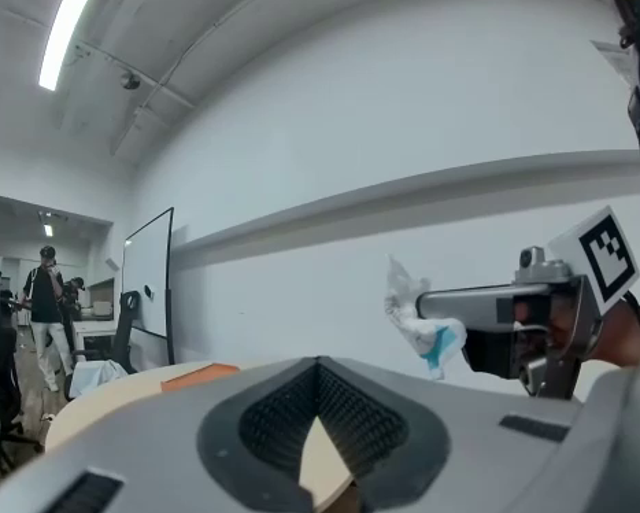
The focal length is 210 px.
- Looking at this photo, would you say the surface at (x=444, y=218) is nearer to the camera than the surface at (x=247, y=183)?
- Yes.
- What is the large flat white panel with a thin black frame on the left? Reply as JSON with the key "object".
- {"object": "whiteboard"}
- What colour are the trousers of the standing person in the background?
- White
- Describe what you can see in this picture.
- Beyond my gripper's dark jaws is a room with white walls and a round-edged table, where another gripper on the right holds up a crumpled white item, and people stand in the background on the left.
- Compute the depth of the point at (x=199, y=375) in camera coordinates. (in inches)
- 24.6 in.
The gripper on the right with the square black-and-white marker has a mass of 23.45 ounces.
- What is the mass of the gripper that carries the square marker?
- 23.45 ounces
